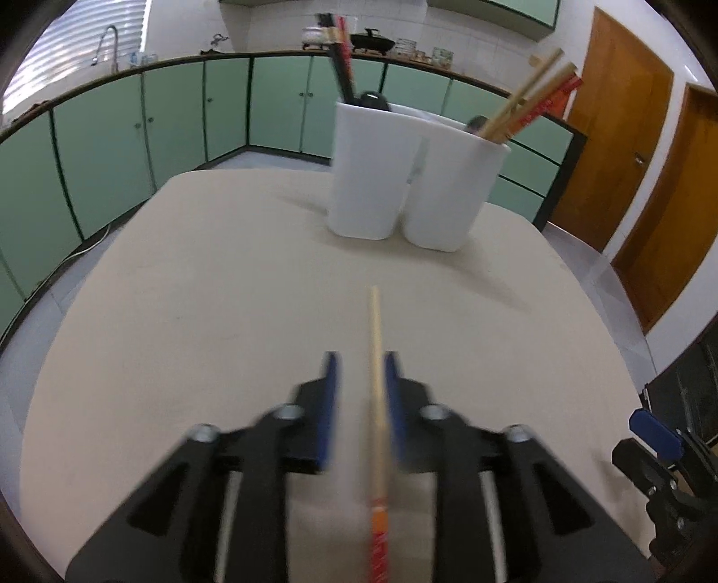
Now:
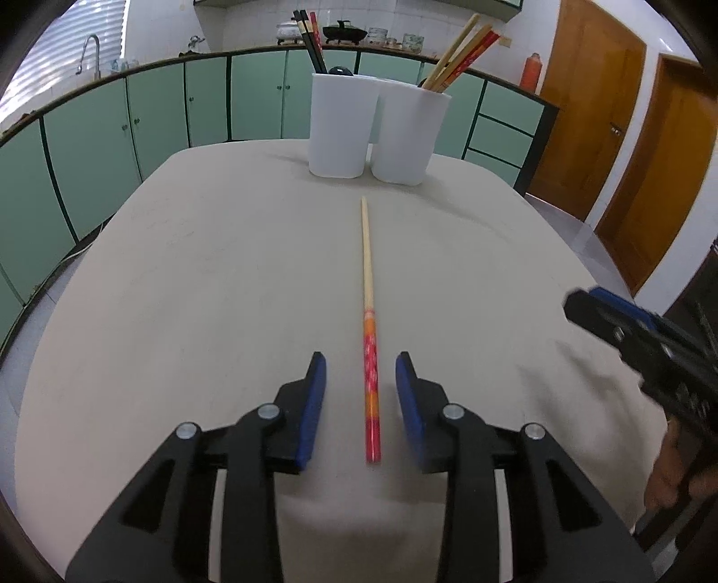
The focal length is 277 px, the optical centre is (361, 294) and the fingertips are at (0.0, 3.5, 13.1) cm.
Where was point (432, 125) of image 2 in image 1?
[483, 181]
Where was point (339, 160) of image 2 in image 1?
[365, 216]
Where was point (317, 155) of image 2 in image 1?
[339, 209]
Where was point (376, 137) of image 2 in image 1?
[413, 192]
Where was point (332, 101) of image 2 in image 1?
[365, 143]
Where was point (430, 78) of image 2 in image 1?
[491, 124]
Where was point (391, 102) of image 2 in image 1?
[436, 148]
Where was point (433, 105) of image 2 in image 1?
[488, 158]
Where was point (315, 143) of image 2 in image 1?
[339, 192]
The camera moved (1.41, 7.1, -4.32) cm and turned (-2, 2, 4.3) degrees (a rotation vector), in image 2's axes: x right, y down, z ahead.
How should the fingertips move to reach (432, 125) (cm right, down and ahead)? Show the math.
Match in image 1: (483, 181)
Lens distortion: too large to triangulate
Estimated depth ≈ 25.0 cm
Right of the camera ≈ 7.7 cm
Down from the camera ≈ -18.2 cm
Offset = (right, down, depth) - fingertips = (7.7, -18.2, 25.0) - (0.0, 3.5, 13.1) = (7.7, -21.7, 11.9) cm
Between the fingers? no
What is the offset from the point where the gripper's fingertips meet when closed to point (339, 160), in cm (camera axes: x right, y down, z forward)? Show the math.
Match in image 1: (365, 216)
Lens distortion: too large to triangulate
Estimated depth ≈ 27.7 cm
Right of the camera ≈ -2.4 cm
Down from the camera ≈ -14.7 cm
Offset = (right, down, depth) - fingertips = (-2.4, -14.7, 27.7) - (0.0, 3.5, 13.1) = (-2.4, -18.2, 14.6) cm
Between the fingers? no
